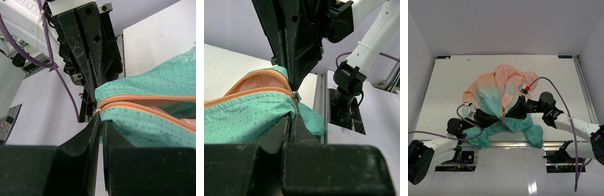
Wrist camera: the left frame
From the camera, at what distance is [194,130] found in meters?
0.14

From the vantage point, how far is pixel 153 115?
132 millimetres

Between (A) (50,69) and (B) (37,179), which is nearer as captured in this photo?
(B) (37,179)

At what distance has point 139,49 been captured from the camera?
528 mm

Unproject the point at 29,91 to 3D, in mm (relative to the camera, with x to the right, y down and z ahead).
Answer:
(-351, -32, 849)

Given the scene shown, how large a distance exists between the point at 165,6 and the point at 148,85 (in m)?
0.60

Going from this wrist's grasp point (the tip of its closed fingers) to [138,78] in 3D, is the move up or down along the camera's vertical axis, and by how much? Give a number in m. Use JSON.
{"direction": "up", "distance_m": 0.040}

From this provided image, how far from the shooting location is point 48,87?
2.477ft

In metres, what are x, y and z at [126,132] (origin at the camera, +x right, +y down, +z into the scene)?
(0.025, 0.030, 0.137)

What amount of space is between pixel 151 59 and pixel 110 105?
38.3 centimetres

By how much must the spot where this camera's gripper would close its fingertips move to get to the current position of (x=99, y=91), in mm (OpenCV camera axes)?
(-3, -25, 18)

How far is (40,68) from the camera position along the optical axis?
3.157 ft

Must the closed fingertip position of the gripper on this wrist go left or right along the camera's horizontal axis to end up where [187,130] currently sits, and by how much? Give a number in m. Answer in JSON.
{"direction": "right", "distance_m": 0.075}

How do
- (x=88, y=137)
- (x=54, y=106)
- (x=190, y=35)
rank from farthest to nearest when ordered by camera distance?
(x=54, y=106) → (x=190, y=35) → (x=88, y=137)

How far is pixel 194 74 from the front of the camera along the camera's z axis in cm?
17.8

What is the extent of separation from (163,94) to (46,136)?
1.590 feet

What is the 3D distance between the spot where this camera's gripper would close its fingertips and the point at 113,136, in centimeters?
5.7

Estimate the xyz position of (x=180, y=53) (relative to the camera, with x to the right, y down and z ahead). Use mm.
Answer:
(224, -121, 420)

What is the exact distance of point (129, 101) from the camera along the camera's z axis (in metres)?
0.14

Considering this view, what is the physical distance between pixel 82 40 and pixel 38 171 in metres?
0.19

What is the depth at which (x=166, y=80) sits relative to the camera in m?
0.17

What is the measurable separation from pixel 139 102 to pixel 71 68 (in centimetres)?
14.5

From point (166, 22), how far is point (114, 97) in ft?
1.68

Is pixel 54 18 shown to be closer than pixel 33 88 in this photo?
Yes

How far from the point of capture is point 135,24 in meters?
0.63

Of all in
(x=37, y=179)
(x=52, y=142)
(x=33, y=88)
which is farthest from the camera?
(x=33, y=88)

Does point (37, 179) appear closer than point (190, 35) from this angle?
Yes
